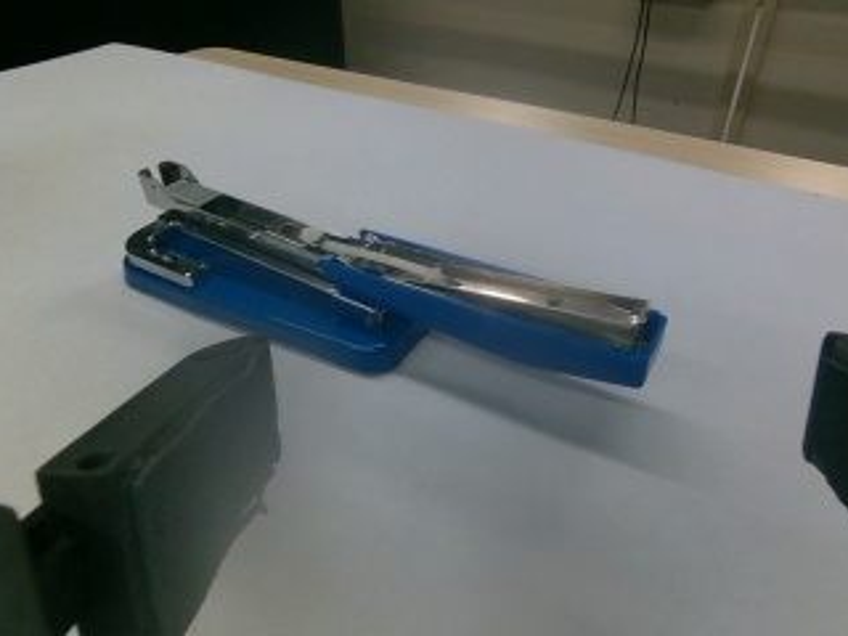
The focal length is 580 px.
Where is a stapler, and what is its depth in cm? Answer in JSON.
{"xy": [340, 295], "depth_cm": 20.1}
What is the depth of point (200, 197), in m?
0.227
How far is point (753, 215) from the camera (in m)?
0.289
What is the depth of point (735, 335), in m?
0.217
